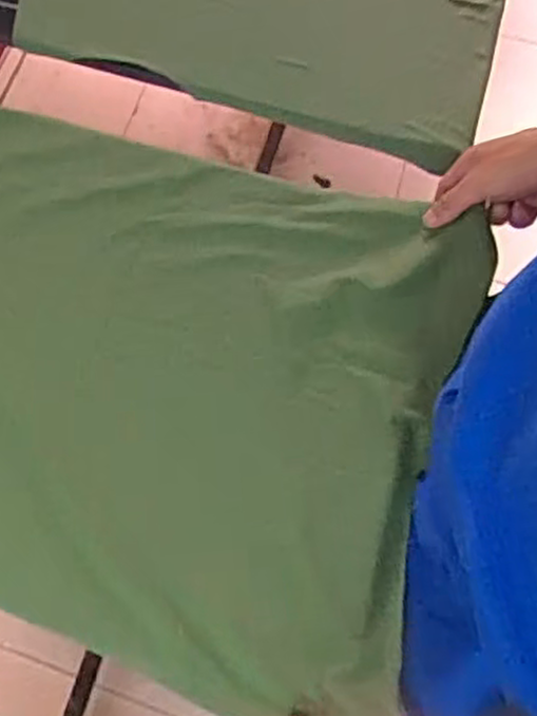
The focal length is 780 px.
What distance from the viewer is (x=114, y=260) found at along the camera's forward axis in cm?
66.5

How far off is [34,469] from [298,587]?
0.740 ft

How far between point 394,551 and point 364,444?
0.261 ft

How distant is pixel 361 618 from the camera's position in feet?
1.997

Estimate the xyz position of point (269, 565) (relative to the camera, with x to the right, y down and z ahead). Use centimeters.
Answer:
(-0.2, 15.2, 61.8)

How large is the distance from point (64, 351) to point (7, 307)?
65 millimetres

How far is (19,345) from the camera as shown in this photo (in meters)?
0.658

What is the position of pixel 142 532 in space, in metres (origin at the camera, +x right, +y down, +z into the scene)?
(-0.099, 0.134, 0.627)

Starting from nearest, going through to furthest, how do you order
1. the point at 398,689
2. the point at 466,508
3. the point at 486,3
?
the point at 466,508, the point at 398,689, the point at 486,3

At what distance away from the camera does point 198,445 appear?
0.645 meters

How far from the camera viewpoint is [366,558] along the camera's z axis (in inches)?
24.40

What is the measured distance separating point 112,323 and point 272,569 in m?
0.233

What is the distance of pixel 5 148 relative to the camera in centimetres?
67.1

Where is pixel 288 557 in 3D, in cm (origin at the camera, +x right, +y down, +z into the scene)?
(1.3, 14.6, 62.1)

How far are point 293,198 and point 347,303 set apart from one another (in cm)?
10.4

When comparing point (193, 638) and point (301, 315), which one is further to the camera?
point (301, 315)

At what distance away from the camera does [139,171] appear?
67.9 centimetres

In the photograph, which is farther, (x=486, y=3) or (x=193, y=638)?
(x=486, y=3)

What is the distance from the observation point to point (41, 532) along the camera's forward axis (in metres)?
0.622

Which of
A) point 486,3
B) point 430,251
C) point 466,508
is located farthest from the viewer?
point 486,3

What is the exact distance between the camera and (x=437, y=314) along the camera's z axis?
64.6 cm

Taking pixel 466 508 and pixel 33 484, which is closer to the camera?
pixel 466 508

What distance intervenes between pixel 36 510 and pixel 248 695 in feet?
0.677
